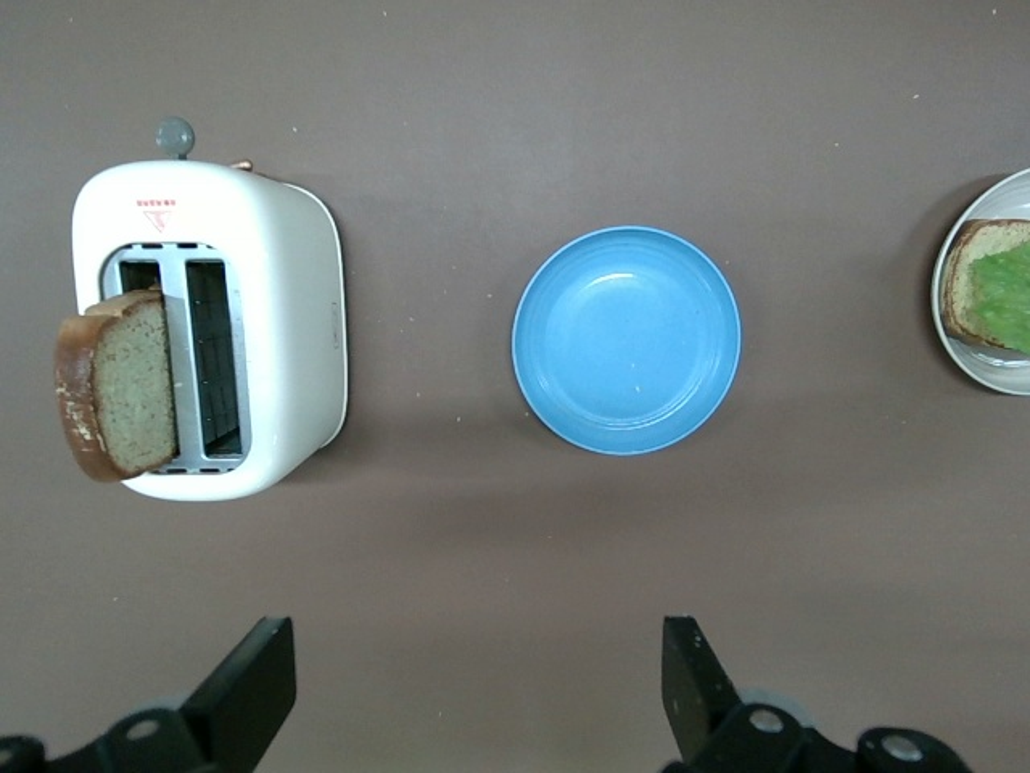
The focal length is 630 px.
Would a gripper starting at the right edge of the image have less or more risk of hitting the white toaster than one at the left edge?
less

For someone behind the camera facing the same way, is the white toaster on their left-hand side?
yes

